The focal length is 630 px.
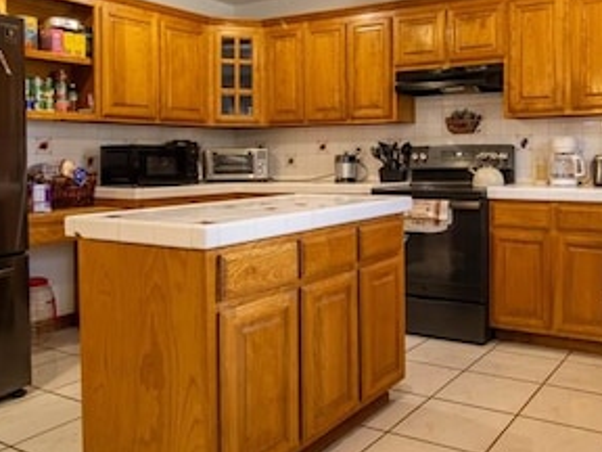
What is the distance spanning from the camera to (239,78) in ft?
16.0

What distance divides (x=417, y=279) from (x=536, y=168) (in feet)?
3.70

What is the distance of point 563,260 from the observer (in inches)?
134

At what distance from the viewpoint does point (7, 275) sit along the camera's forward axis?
302 cm

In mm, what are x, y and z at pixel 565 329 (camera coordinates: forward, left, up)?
(3431, -1478, -571)

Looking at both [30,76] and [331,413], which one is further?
[30,76]

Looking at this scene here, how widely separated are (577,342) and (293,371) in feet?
6.69

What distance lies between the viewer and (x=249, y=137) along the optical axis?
549 cm

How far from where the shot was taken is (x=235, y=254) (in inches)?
76.1

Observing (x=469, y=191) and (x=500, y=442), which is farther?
(x=469, y=191)

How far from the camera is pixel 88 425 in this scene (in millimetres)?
2218

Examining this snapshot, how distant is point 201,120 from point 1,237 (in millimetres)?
2051

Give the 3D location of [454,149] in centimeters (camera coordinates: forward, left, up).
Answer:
(429, -108, 54)

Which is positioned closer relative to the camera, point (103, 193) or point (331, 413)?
point (331, 413)

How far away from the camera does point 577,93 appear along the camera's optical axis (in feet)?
11.7

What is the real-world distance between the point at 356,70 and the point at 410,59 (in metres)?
0.44

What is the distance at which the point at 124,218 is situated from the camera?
6.85 feet

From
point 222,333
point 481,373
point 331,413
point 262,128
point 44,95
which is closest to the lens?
point 222,333

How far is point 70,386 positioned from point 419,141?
2.74m

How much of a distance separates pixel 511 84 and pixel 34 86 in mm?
2885

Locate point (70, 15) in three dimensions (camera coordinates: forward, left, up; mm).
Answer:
(4172, 1478, 1372)

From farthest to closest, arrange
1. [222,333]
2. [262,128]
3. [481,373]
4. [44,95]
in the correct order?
[262,128], [44,95], [481,373], [222,333]

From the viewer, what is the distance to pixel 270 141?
5375mm
